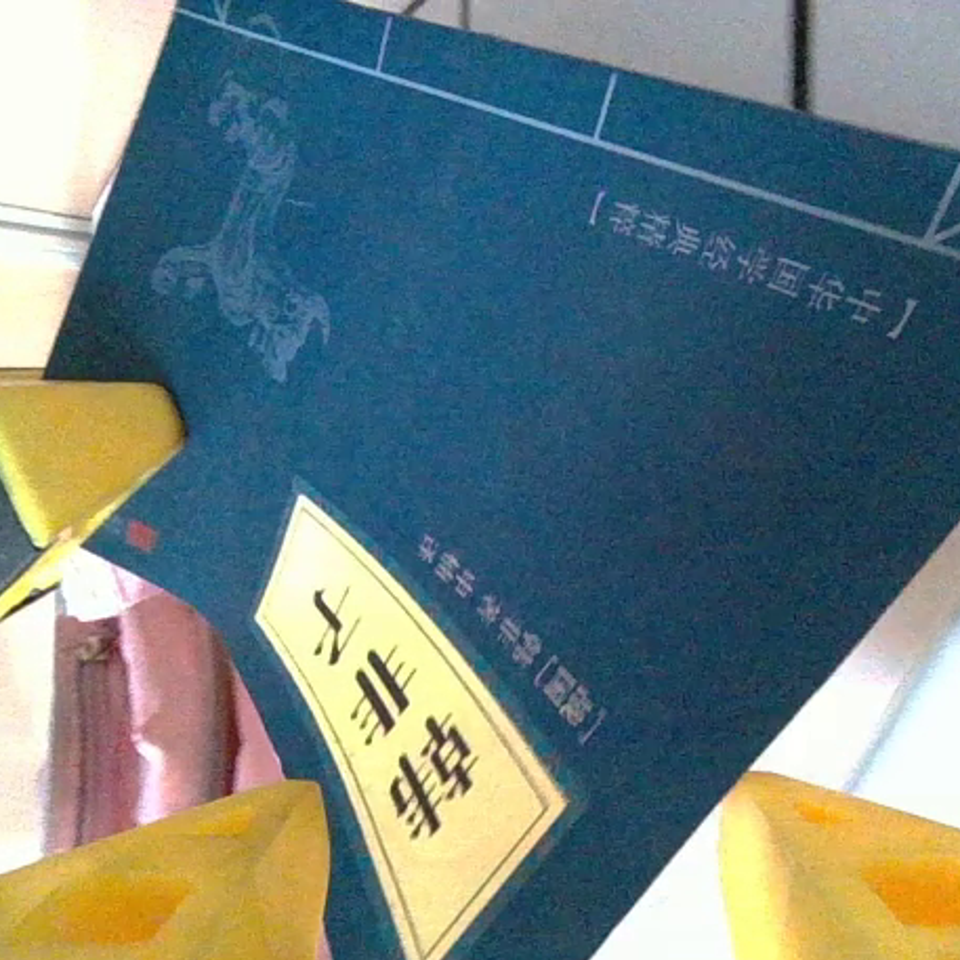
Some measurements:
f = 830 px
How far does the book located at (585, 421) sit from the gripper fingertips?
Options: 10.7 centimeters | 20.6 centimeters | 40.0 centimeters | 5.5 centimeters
5.5 centimeters
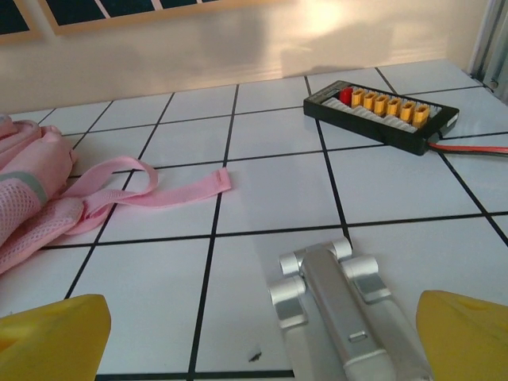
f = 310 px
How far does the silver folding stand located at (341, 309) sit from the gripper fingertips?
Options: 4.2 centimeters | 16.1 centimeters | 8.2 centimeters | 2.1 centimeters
8.2 centimeters
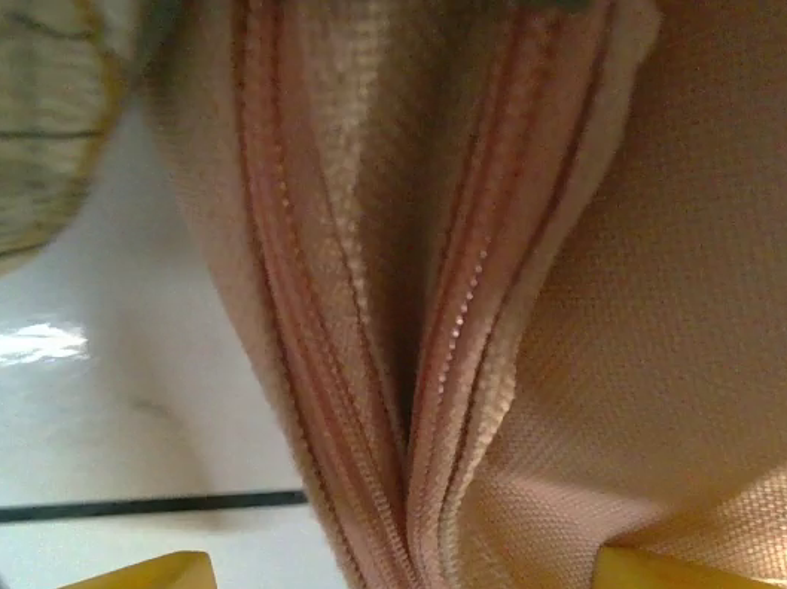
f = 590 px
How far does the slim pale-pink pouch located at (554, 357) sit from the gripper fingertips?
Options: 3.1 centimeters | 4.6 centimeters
4.6 centimeters
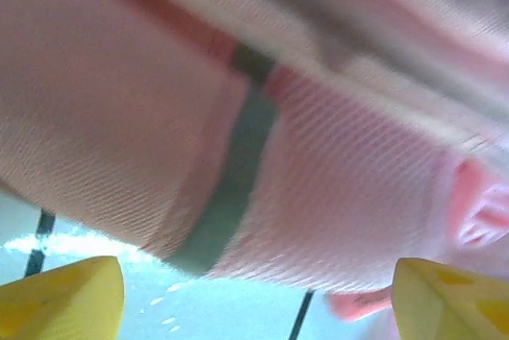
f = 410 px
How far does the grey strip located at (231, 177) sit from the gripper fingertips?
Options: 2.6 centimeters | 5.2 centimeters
2.6 centimeters
